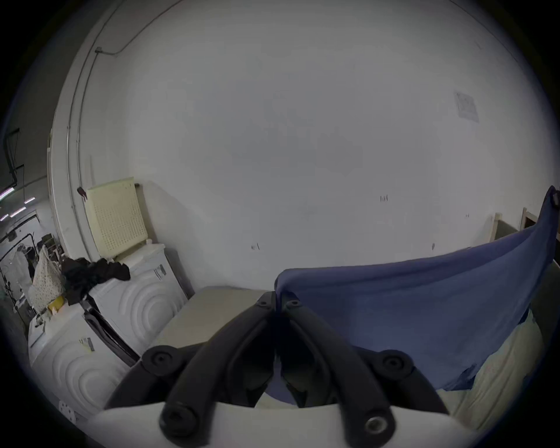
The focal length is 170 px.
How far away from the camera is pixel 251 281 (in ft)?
3.05

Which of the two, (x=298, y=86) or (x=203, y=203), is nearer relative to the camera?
(x=298, y=86)

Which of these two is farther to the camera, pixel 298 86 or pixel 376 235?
pixel 376 235

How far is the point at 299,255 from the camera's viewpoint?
801 millimetres

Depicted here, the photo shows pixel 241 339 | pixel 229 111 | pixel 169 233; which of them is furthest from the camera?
pixel 169 233

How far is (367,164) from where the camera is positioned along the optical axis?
59.9 centimetres

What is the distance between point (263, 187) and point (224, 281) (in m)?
0.66

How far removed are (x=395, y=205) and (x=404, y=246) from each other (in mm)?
220

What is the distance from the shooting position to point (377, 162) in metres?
0.58

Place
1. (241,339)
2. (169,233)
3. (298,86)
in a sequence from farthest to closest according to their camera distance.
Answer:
(169,233) > (298,86) > (241,339)

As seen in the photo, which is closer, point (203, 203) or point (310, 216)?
point (310, 216)

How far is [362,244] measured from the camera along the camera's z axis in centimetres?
71.4

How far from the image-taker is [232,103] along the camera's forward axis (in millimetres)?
620

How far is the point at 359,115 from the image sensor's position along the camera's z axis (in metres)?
0.54

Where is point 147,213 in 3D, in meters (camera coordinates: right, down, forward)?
(-0.985, -0.085, 0.971)

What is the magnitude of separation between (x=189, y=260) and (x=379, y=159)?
1235 mm

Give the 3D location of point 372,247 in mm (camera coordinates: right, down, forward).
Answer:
(442, 110, 707)

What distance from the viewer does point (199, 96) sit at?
0.63 metres

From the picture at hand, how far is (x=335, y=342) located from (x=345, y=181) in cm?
67.9

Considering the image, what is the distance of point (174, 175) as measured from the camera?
812mm

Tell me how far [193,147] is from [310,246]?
0.79m

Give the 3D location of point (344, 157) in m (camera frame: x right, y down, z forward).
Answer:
(0.264, -0.276, 0.613)

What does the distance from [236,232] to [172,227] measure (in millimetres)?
491
